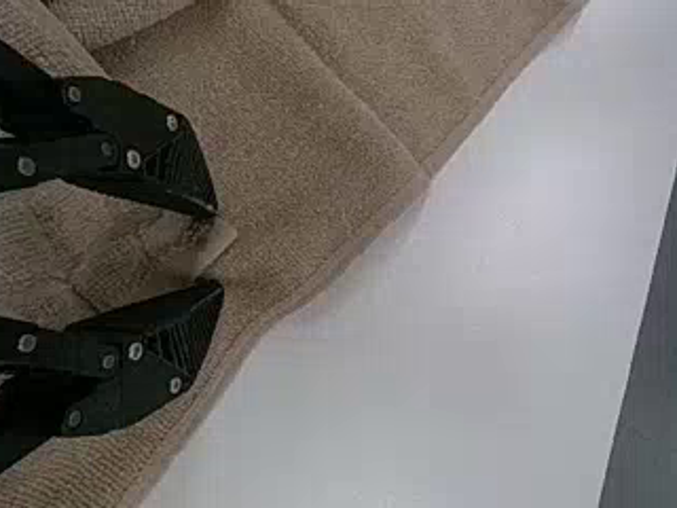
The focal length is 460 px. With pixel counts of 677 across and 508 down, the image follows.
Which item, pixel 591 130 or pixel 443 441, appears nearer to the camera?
pixel 443 441

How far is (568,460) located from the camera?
10.10 inches

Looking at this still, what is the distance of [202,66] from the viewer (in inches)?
8.08

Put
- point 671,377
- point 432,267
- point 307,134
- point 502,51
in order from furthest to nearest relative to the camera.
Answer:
point 671,377 > point 502,51 > point 432,267 > point 307,134

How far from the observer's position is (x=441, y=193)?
25.8cm

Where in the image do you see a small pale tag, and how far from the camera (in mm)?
(214,246), 197 mm

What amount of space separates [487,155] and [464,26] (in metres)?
0.081

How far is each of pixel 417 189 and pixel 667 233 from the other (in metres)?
1.745

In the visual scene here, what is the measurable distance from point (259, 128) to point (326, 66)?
48mm

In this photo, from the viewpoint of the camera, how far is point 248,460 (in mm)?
200

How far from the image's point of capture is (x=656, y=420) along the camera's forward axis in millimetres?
1381

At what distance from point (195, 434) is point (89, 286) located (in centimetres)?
7.2

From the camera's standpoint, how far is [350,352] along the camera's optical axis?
22.3 cm

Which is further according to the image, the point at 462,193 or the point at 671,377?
the point at 671,377

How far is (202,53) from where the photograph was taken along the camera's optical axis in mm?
205

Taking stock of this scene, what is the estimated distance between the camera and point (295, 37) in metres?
0.215

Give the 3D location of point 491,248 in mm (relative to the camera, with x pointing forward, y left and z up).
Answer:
(265, -91, 3)

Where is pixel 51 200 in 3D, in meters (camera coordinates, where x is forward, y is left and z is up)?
(0.174, 0.103, 0.020)
